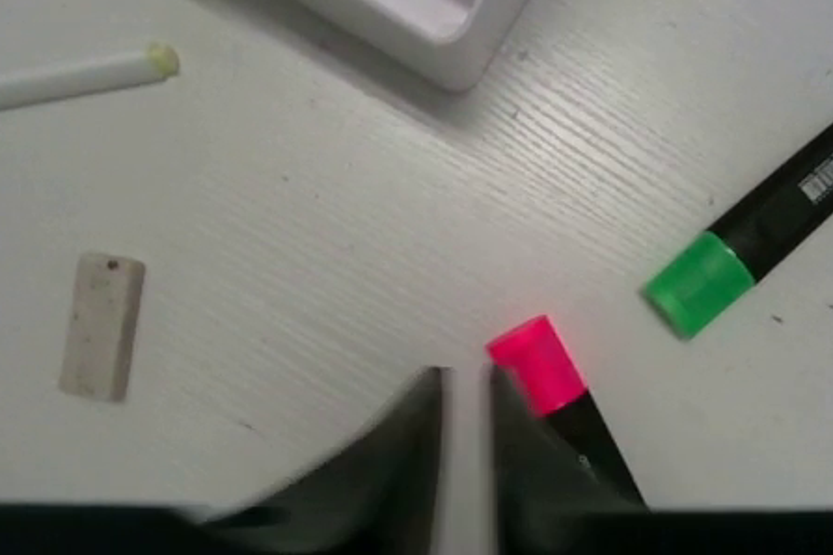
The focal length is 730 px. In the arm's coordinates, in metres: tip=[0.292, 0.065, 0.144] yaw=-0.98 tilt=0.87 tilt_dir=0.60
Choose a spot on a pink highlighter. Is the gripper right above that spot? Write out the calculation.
Pink highlighter: pixel (545, 367)
Where the gripper would land: (484, 338)
Error right in the image ≈ 0.022 m
Error up in the image ≈ -0.010 m
Image right, in the arm's axes = (cos(yaw), sin(yaw)) = (cos(-0.98), sin(-0.98)) = (0.557, -0.830)
Image up, in the arm's axes = (-sin(yaw), cos(yaw)) = (0.830, 0.557)
Move = error right × image right + error up × image up = 0.022 × (0.557, -0.830) + (-0.010) × (0.830, 0.557) = (0.004, -0.024) m
Goal = tip + move = (0.292, 0.065) + (0.004, -0.024) = (0.296, 0.041) m
Length of the move = √(0.004² + (-0.024)²) = 0.024 m
Lined up (within 0.02 m)? 0.024 ≥ 0.02, so no
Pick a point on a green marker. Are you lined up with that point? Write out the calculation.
Green marker: pixel (768, 222)
Where the gripper would land: (484, 338)
Error right in the image ≈ 0.103 m
Error up in the image ≈ 0.044 m
Image right, in the arm's axes = (cos(yaw), sin(yaw)) = (cos(-0.98), sin(-0.98)) = (0.557, -0.830)
Image up, in the arm's axes = (-sin(yaw), cos(yaw)) = (0.830, 0.557)
Move = error right × image right + error up × image up = 0.103 × (0.557, -0.830) + 0.044 × (0.830, 0.557) = (0.094, -0.061) m
Goal = tip + move = (0.292, 0.065) + (0.094, -0.061) = (0.386, 0.004) m
Length of the move = √(0.094² + (-0.061)²) = 0.112 m
Lined up (within 0.02 m)? 0.112 ≥ 0.02, so no
